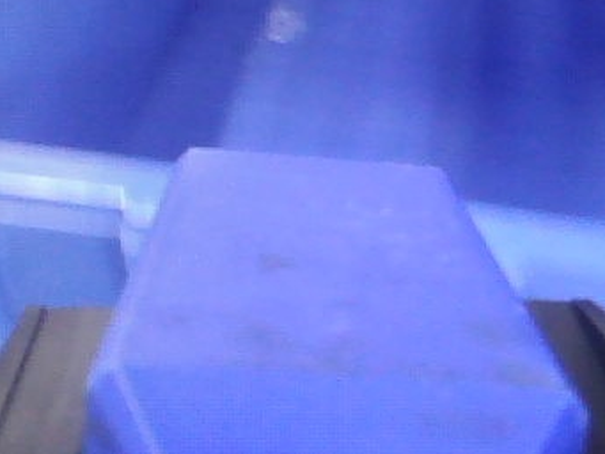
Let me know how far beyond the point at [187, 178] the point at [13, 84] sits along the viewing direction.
27.7 centimetres.
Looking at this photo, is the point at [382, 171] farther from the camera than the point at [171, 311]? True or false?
True.
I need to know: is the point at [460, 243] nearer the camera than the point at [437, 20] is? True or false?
True.
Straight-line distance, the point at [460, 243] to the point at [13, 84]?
33.3 centimetres.
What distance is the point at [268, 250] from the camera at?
9.6 centimetres.
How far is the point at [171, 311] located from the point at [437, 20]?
55.2 centimetres.
